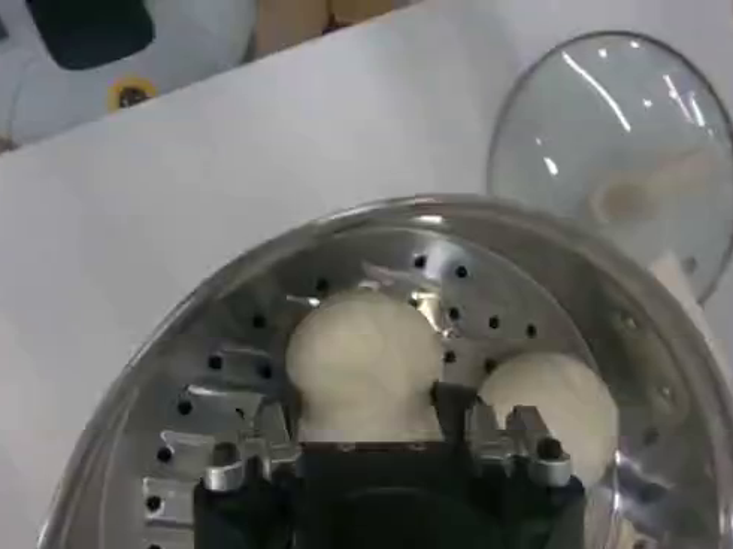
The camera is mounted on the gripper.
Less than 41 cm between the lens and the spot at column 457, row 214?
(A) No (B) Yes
B
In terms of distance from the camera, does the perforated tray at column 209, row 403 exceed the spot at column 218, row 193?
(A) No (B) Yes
A
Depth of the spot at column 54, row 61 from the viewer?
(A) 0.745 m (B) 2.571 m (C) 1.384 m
A
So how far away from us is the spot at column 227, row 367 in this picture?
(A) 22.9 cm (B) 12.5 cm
A
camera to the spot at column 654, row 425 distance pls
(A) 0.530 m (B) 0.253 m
B
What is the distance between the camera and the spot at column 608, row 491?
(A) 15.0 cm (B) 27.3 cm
B
